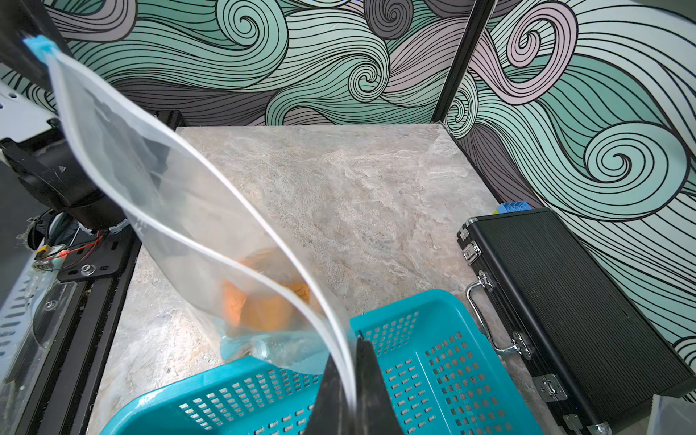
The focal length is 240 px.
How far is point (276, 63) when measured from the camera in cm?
58.7

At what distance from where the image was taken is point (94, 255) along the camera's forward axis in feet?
1.176

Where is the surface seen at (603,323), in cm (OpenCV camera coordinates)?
(36.9, 15.0, 36.1)

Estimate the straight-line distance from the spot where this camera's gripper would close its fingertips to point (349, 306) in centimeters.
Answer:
29.8

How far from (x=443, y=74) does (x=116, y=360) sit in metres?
0.886

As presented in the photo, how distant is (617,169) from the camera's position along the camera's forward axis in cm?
40.5

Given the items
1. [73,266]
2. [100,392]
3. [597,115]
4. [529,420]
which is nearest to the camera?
[529,420]

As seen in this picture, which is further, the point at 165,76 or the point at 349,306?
the point at 165,76

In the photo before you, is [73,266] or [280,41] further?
[280,41]

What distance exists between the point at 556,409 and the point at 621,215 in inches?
12.16

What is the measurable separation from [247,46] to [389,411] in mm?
678

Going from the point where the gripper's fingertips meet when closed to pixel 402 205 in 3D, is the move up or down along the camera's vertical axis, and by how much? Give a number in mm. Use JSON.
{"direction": "up", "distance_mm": 71}

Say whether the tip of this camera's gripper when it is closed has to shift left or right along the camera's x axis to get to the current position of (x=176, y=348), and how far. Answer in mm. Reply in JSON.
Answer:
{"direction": "left", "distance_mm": 232}

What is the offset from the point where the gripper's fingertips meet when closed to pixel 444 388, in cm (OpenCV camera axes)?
(11.5, 15.7, 22.0)

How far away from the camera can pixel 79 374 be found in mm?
286

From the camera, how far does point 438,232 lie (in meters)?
0.497

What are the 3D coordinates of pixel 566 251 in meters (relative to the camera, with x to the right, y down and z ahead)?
(0.376, 0.059, 0.434)

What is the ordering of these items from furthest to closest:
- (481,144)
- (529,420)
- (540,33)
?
(481,144)
(540,33)
(529,420)

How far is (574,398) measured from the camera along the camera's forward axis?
0.298 m

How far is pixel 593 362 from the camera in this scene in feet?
1.052

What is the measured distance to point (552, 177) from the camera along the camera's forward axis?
501 millimetres

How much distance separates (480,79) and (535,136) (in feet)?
0.743

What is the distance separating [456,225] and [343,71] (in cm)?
46.2

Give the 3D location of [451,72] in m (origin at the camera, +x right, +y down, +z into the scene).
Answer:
(0.281, -0.389, 0.711)

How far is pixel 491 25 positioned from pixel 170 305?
0.862 m

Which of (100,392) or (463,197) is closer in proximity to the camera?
(100,392)

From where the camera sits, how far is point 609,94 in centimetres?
40.8
